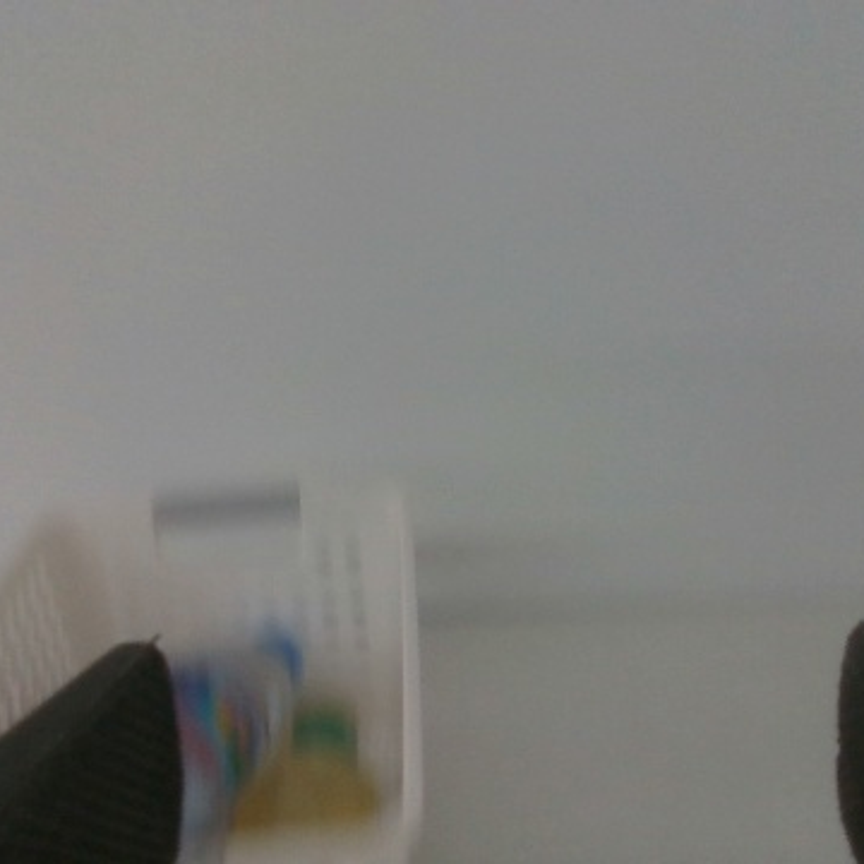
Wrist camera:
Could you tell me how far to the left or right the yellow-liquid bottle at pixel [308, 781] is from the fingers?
78 millimeters to the left

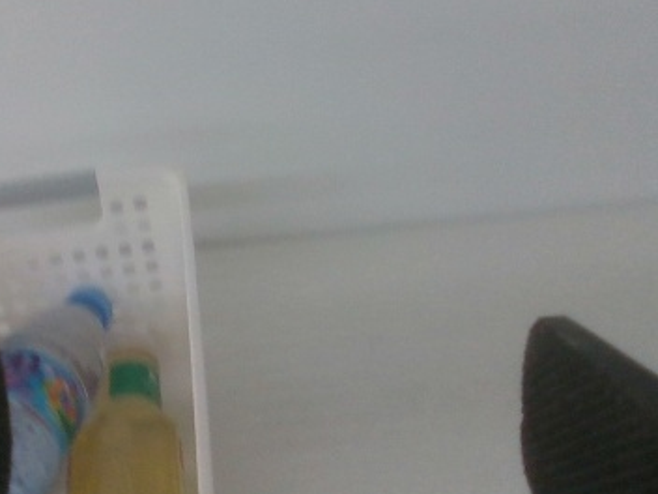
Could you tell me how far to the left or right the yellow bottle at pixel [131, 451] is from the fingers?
60 millimeters to the left

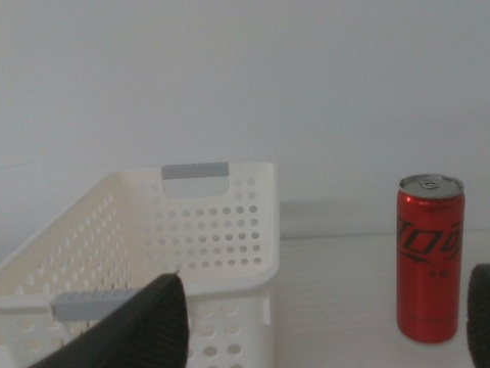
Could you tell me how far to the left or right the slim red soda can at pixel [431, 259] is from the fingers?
98 millimeters to the right

